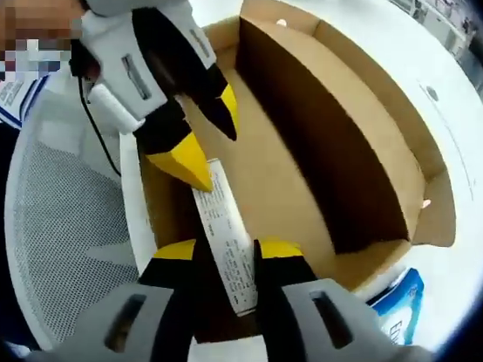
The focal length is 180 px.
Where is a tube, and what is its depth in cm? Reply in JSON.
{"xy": [226, 242], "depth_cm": 11.5}
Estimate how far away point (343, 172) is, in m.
0.132
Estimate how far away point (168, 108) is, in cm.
8.9
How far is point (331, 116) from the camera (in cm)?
12.4
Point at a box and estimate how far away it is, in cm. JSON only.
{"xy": [355, 128], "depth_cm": 10.3}
